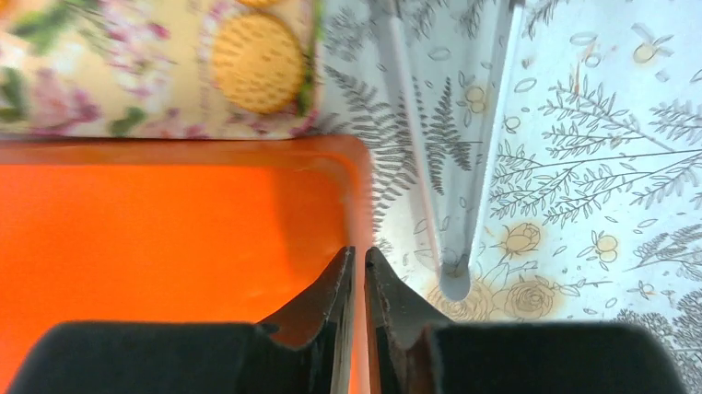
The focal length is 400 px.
(1) Quick check: width of the golden cookie at x=258, y=55?
Solution: Around 48 millimetres, I'd say.
(2) How far does the camera sit from the golden cookie at x=258, y=55?
Solution: Maybe 198 millimetres.
(3) what depth is the flowered tray at x=89, y=60 at
Solution: Around 223 millimetres.
